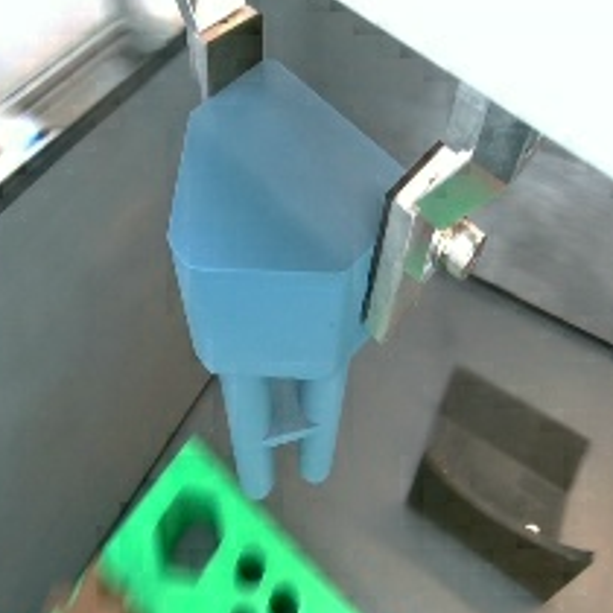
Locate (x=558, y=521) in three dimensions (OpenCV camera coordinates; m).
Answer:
(0.214, 0.137, 0.398)

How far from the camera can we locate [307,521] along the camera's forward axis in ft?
1.31

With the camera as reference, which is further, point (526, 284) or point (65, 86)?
point (65, 86)

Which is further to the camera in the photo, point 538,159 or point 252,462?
point 538,159

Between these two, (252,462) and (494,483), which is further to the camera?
(494,483)

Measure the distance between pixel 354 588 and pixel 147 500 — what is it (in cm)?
17.7

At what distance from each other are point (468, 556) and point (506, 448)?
0.09m

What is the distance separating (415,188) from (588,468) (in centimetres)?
40.6

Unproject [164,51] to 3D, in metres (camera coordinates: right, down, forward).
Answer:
(-0.148, -0.200, 0.469)

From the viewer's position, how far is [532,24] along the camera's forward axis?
6.5 cm

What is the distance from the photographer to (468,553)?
389 mm

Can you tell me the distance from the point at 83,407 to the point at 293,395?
0.24 m

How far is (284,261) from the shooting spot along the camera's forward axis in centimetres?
12.9

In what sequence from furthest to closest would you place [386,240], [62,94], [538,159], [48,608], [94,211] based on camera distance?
[62,94]
[538,159]
[94,211]
[48,608]
[386,240]

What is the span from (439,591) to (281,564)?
136 millimetres

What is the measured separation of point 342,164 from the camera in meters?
0.15

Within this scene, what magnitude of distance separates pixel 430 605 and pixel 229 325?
309 mm

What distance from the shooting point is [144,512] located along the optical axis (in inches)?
13.68

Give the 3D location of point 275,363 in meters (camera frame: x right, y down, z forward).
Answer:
(-0.011, 0.015, 0.159)

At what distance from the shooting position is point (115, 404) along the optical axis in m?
0.40

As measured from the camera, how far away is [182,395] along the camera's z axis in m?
0.44

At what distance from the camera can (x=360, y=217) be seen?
0.14 m

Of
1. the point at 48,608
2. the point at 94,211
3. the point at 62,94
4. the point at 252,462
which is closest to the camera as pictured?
the point at 252,462
